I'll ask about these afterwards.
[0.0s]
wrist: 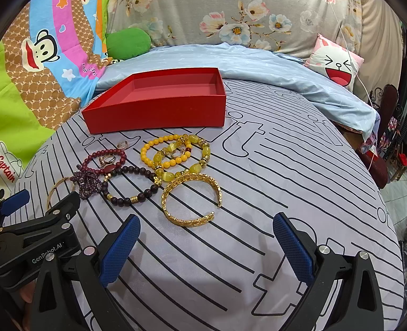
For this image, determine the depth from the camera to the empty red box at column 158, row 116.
Around 22.7 cm.

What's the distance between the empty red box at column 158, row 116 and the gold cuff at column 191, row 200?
Around 13.8 cm.

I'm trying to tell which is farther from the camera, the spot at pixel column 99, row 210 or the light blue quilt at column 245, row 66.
The light blue quilt at column 245, row 66.

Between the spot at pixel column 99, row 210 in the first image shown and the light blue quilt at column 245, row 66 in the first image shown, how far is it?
Around 58.2 cm.

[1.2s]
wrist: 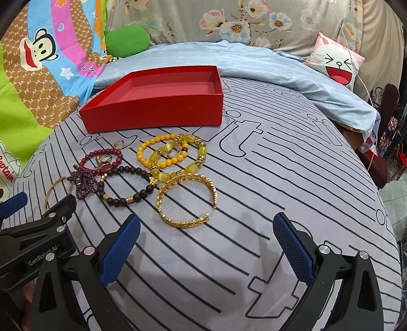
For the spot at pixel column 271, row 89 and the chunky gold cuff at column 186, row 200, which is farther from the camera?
The spot at pixel column 271, row 89.

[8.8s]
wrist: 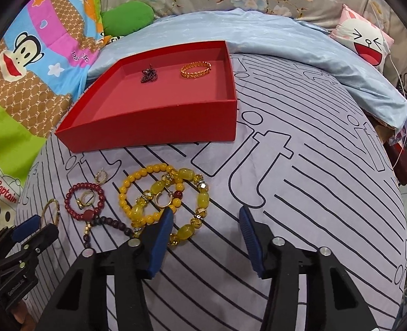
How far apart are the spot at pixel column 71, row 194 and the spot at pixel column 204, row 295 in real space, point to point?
Around 19.1 cm.

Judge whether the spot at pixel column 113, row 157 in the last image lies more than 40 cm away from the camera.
No.

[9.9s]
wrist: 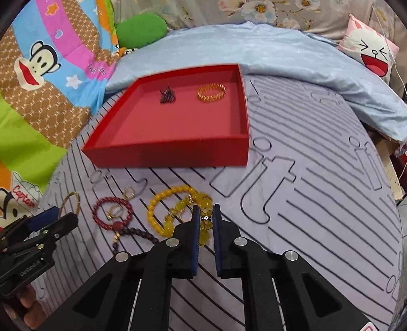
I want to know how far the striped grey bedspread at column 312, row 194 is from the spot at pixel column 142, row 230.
Around 19.9 cm.

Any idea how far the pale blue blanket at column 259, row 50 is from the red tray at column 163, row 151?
Around 44.9 cm.

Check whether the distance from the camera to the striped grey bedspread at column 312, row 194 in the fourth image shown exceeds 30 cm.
No.

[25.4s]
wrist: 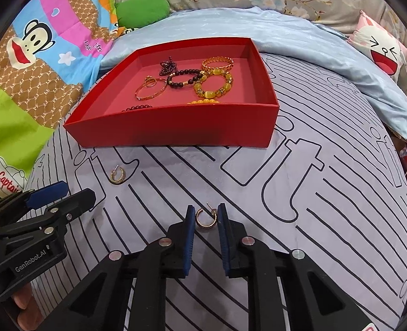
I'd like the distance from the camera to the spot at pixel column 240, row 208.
Around 12.3 cm.

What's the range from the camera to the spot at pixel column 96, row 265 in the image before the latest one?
Around 14.4 cm.

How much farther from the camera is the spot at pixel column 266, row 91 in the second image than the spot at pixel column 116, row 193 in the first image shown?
20.0 cm.

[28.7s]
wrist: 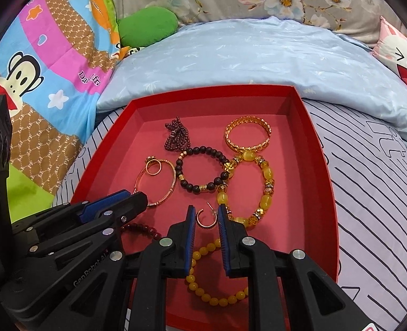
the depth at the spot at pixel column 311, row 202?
Around 11.5 cm.

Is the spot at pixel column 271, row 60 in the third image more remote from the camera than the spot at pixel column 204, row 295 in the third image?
Yes.

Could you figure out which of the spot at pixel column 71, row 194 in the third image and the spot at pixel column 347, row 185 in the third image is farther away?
The spot at pixel column 71, row 194 in the third image.

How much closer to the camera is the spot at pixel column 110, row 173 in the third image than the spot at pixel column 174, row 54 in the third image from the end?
28.9 cm.

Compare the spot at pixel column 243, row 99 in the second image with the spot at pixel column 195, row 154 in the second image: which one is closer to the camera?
The spot at pixel column 195, row 154 in the second image.

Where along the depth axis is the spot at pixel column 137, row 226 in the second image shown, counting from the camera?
Around 10.6 cm.

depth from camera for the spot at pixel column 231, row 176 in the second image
Around 17.3 cm.

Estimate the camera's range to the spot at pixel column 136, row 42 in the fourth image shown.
Around 70.1 cm.

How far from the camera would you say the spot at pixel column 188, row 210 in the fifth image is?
Around 10.8 cm.

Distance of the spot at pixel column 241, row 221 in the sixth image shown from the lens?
Around 13.0 cm.

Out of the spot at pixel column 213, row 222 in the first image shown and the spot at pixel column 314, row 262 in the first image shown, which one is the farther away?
The spot at pixel column 213, row 222 in the first image shown.

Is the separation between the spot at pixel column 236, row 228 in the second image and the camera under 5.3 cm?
No.

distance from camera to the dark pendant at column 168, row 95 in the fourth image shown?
Around 32.0 cm.

